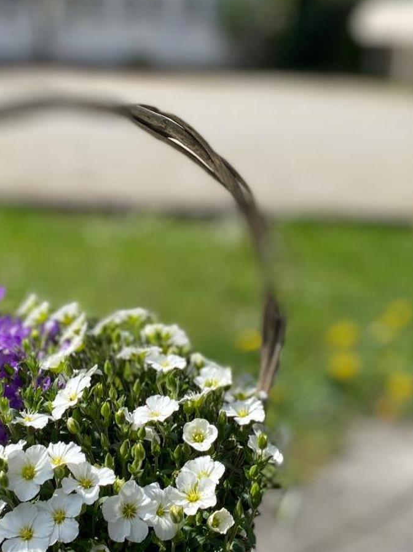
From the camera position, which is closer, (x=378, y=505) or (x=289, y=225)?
(x=378, y=505)

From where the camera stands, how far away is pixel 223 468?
1.01 meters

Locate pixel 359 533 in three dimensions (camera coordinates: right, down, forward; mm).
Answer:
(454, 767, 3448)

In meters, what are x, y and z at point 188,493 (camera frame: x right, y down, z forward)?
(-0.02, 0.19, 1.00)

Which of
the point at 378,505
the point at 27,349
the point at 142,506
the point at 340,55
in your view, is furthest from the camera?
the point at 340,55

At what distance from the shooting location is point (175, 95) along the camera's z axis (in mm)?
18804

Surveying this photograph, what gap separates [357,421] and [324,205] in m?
4.22

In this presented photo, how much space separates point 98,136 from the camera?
12456 millimetres

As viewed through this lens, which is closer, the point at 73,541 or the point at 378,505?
the point at 73,541

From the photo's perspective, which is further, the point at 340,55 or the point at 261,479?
the point at 340,55

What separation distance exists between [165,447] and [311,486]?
8.90ft

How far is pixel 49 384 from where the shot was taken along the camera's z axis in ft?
3.63

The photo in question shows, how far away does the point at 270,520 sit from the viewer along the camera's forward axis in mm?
1518

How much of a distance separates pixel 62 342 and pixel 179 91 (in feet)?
61.8

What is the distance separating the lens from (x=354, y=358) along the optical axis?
460 cm

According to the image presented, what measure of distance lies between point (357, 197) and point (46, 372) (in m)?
8.06

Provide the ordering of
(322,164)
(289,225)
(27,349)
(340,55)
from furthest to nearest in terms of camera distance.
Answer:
(340,55) → (322,164) → (289,225) → (27,349)

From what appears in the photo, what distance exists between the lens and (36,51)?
89.0 feet

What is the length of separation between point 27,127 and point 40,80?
869 cm

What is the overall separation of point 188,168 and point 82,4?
1812cm

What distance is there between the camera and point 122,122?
13.8m

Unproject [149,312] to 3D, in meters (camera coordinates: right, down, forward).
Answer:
(-0.07, 0.04, 1.31)

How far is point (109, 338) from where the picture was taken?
1.27 metres
